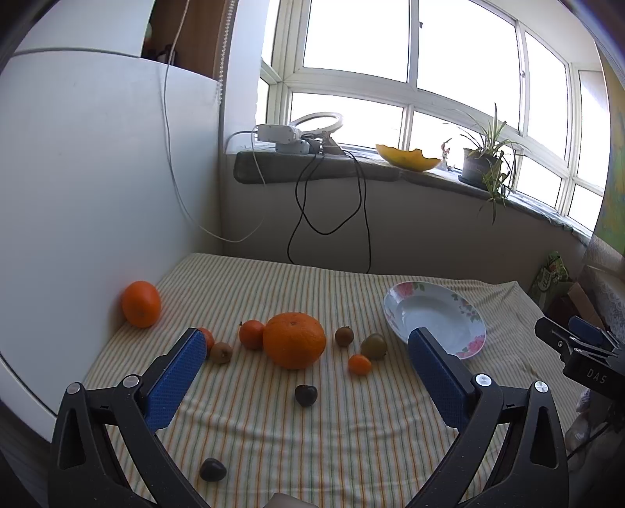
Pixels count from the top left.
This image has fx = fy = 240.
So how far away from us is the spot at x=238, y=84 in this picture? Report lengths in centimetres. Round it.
The depth is 53 centimetres.

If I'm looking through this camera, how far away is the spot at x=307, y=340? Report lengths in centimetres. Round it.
25 centimetres, roughly.

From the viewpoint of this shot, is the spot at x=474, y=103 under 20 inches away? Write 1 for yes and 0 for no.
0

